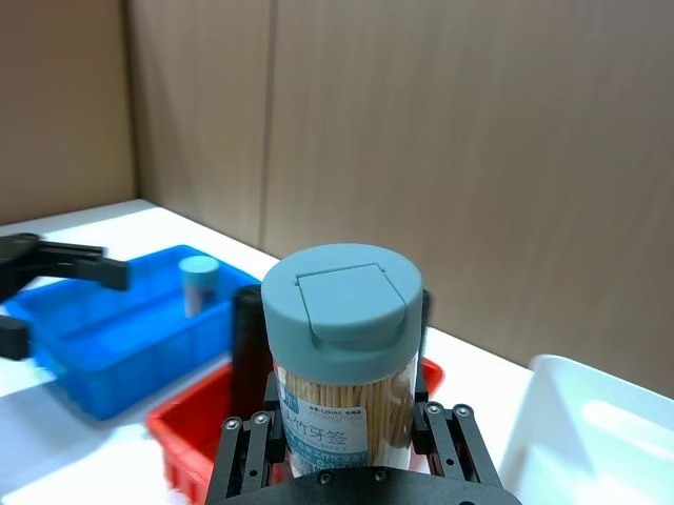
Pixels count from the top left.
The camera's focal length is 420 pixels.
Input: nearer the camera? the spot at [107, 317] or the held jar near [342, 359]
Answer in JSON.
Output: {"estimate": "held jar near [342, 359]"}
Input: How far from the camera would you say the spot at [92, 214] is in cm? No need to be exact. Answer in JSON.
Output: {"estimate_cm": 85}
Input: Please tell me the depth of the spot at [639, 67] as seen from the camera. Measure in cm. No need to be exact. Answer in JSON.
Output: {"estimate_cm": 42}
Input: Is the spot at [399, 444] more than 6 cm from where the picture was taken? Answer in JSON.
Output: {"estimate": true}
Input: Depth comparison between the spot at [328, 172] and the spot at [131, 445]: which is farther? Answer in JSON.
Output: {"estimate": "spot at [328, 172]"}
Input: How far does the camera sit from the spot at [19, 307] in cm? No need to be exact. Answer in JSON.
Output: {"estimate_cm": 44}
Input: What is the distance between the held jar near [342, 359] and the spot at [92, 214], measured point to point in cm? No need to be exact. Answer in JSON.
Output: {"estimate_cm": 91}
